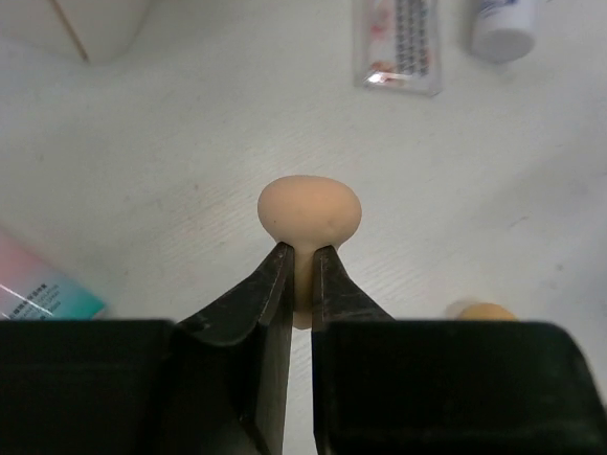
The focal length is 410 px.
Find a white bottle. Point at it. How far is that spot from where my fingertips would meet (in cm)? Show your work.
Where the fingertips would meet: pixel (306, 254), depth ≈ 14.9 cm
White bottle: pixel (503, 37), depth ≈ 30.1 cm
Forward = object depth − fingertip depth = 30.1 − 14.9 = 15.2 cm
Right of the fingertips ≈ 14.1 cm
Down from the fingertips ≈ -14.3 cm
Distance = √(forward² + right² + down²) = √(15.2² + 14.1² + (-14.3)²) = 25.2 cm
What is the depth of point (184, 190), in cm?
25.6
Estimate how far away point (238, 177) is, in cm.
26.6
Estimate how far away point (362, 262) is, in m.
0.279
